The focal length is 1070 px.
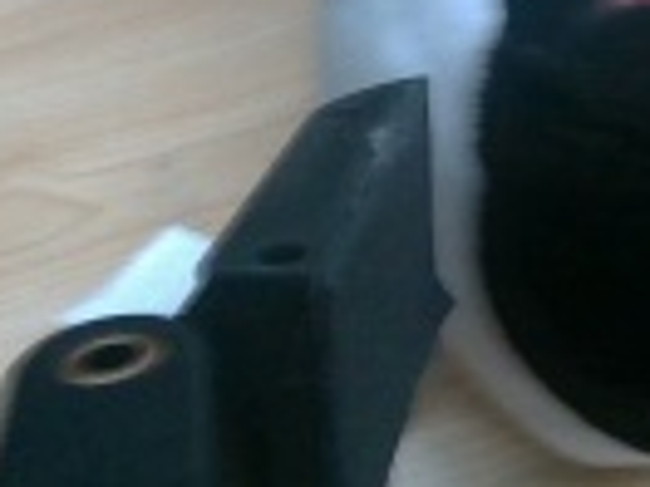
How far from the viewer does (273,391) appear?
0.079m

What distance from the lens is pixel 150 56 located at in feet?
0.891

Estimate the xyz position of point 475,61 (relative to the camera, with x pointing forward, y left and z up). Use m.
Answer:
(0.144, -0.020, 0.025)

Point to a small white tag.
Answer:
(140, 273)

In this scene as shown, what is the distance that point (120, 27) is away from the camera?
277mm

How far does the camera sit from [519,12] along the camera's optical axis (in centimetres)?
14.1

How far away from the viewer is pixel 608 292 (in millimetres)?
143

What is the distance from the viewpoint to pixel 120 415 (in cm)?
7.0

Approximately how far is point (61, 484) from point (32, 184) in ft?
0.657

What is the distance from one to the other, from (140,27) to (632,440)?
0.567 feet

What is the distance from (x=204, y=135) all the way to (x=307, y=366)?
0.185m

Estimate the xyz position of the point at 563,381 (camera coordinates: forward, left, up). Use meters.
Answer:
(0.152, -0.034, -0.020)

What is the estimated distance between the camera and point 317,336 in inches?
3.04

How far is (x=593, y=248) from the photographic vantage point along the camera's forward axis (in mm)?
142
